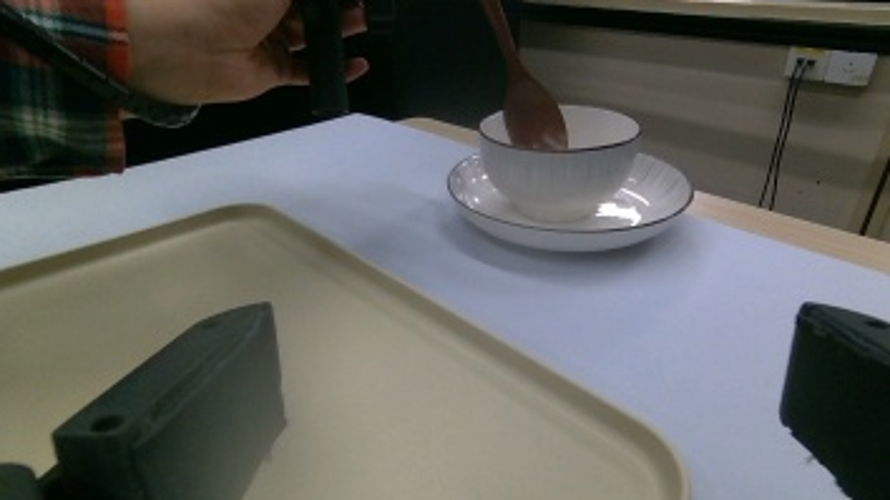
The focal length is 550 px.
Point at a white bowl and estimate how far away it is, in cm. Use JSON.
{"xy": [554, 182], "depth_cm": 35.5}
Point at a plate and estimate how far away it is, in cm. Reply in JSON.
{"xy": [662, 199], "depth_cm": 40.6}
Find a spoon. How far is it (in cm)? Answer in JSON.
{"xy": [536, 126], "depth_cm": 39.7}
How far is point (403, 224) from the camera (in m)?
0.42
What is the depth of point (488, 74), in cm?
132.7
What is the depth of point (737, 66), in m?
1.36
